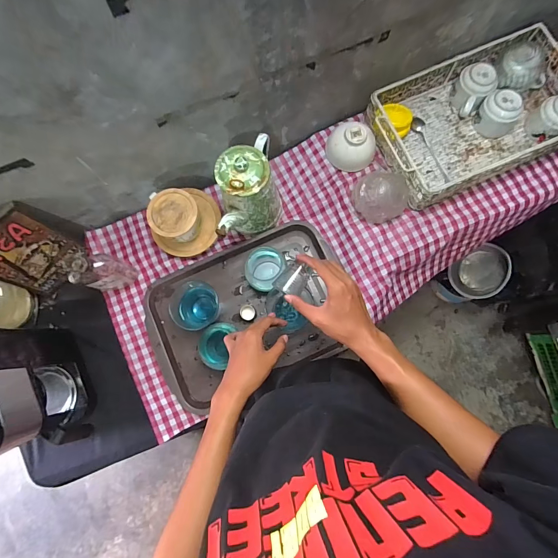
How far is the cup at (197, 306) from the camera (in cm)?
69.7
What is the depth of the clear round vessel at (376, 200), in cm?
70.1
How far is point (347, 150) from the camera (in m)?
0.70
